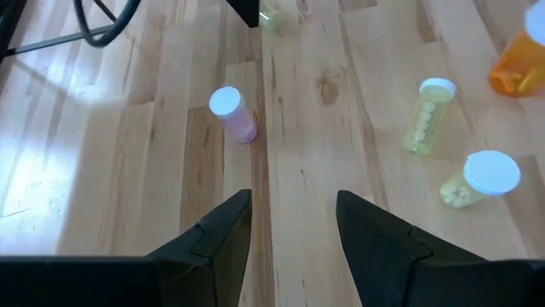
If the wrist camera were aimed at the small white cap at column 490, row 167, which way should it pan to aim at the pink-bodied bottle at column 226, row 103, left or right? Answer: Left
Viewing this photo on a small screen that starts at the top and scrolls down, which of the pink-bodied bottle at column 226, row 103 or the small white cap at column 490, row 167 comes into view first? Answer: The pink-bodied bottle
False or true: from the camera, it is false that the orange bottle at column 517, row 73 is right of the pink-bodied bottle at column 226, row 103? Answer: False
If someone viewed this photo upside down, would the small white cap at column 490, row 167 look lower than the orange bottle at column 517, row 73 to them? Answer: No
